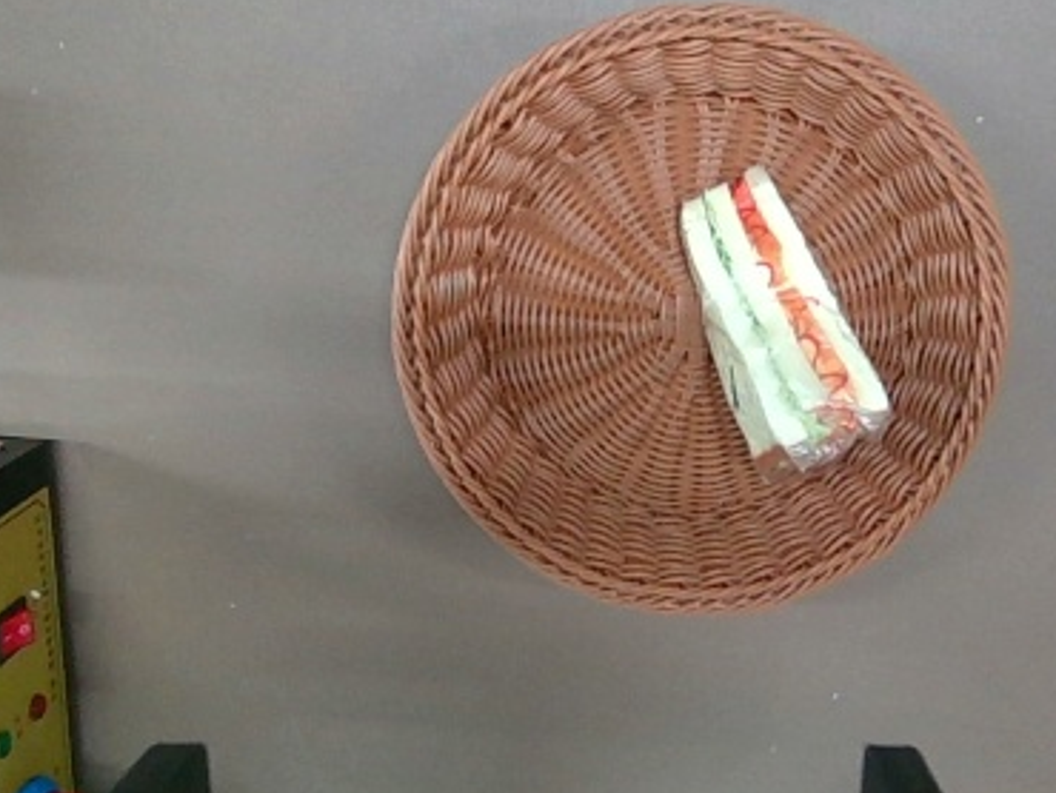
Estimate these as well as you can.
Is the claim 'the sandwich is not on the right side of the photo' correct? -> no
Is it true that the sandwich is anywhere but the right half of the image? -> no
